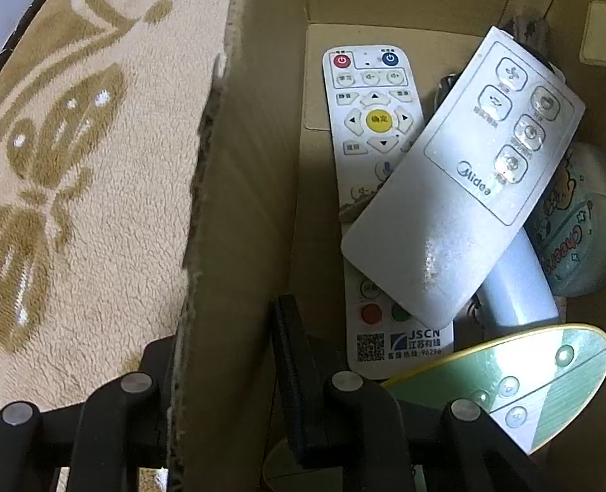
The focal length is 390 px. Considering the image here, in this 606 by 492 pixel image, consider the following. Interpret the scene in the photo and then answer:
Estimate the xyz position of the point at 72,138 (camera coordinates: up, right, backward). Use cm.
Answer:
(6.7, -14.6, -21.1)

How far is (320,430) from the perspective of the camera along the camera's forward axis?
7.3 centimetres

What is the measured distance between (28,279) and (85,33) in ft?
0.65

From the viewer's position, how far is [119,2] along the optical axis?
0.24 meters

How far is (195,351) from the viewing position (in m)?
0.06

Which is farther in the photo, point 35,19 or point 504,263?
point 35,19

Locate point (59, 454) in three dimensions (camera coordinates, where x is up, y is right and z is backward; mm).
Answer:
(-44, -46, -60)

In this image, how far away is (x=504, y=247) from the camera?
12.2cm

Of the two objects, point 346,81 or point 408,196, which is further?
point 346,81

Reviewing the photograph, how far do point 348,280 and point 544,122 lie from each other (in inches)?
3.74

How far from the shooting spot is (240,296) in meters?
0.09

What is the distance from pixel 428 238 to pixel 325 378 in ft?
0.21

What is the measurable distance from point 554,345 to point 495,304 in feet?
0.10

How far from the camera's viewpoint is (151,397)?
73mm

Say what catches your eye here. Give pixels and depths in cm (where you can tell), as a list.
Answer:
- green oval mirror [528, 383]
- white Midea remote [465, 181]: 12.3 cm
- cardboard box [237, 149]: 7.5 cm
- long white TV remote [370, 111]: 16.0 cm

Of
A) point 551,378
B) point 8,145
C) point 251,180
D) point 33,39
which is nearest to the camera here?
point 251,180

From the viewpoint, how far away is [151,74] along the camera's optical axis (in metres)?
0.21

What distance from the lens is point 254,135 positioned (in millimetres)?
88
